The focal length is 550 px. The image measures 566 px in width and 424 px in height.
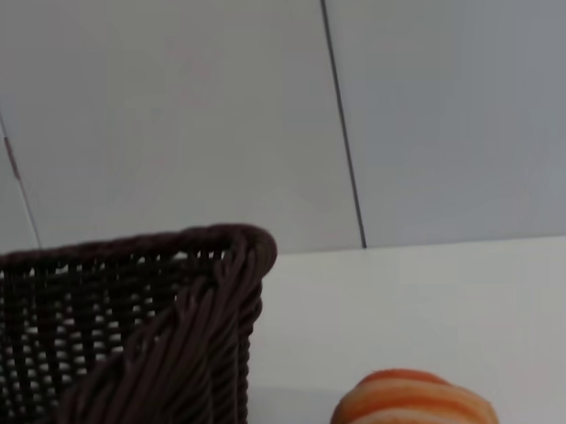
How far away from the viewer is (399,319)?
0.43m

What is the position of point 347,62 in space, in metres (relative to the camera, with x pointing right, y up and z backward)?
(0.055, 0.126, -0.469)

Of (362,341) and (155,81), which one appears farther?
(155,81)

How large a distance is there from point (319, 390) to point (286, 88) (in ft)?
0.86

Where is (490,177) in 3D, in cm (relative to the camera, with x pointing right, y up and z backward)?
(17.7, 3.0, -47.3)

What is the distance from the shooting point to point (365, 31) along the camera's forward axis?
1.492ft

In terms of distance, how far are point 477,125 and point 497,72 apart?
0.04 m

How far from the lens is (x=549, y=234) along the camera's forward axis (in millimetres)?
481

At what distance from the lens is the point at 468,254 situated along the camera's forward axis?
492 mm

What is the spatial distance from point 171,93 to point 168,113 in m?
0.02

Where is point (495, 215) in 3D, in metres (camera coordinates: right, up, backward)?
(0.186, -0.003, -0.487)

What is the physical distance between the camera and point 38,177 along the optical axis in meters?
0.62

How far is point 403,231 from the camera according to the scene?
0.52m

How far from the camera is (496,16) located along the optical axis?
42.2 centimetres

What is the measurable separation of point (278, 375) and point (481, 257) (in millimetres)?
207

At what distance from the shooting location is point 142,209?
598 millimetres

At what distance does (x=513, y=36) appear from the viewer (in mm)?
424

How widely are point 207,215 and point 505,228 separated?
28.8 centimetres

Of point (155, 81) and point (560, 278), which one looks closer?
point (560, 278)

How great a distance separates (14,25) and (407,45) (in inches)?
14.96
